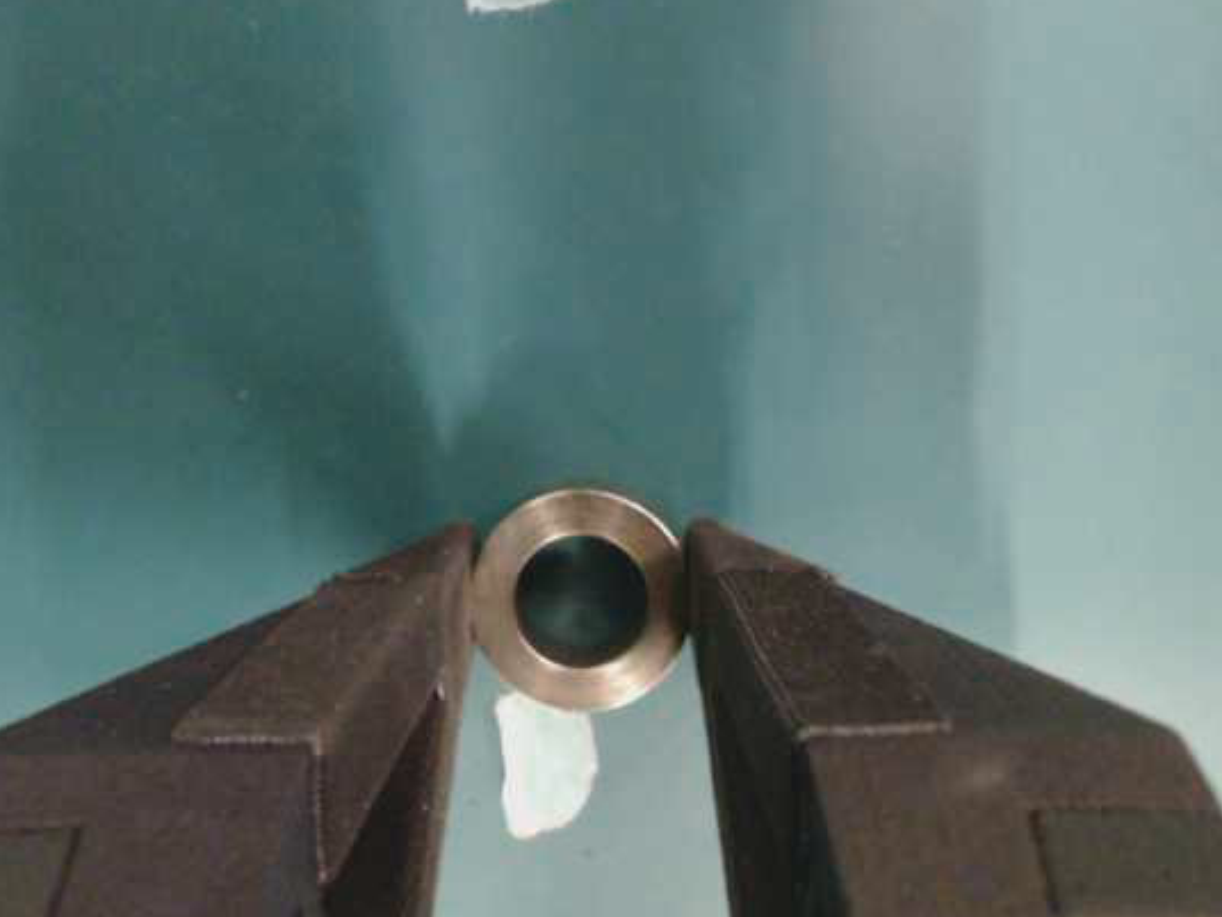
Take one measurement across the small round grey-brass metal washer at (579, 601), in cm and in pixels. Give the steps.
True size ≈ 2.6 cm
Edge pixels: (579, 489), (579, 710)
Size in pixels = 710 − 489 = 221 px
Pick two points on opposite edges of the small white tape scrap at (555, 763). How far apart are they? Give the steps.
True size ≈ 1.1 cm
Edge pixels: (504, 767), (595, 760)
Size in pixels = √((595 − 504)² + (767 − 760)²) = 91 px
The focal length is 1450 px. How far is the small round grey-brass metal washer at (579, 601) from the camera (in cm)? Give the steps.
Distance from the camera = focal length × true size ÷ size in pixels = 1450 × 2.6 ÷ 221 = 17.1 cm
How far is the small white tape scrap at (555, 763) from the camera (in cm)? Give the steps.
Distance from the camera = focal length × true size ÷ size in pixels = 1450 × 1.1 ÷ 91 = 17.5 cm
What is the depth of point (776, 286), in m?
0.162
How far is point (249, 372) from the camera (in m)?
0.163
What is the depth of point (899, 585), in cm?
16.7
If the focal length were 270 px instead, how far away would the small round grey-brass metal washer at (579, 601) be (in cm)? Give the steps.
Distance from the camera = focal length × true size ÷ size in pixels = 270 × 2.6 ÷ 221 = 3.2 cm
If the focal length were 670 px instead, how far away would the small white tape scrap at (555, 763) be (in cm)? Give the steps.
Distance from the camera = focal length × true size ÷ size in pixels = 670 × 1.1 ÷ 91 = 8.1 cm
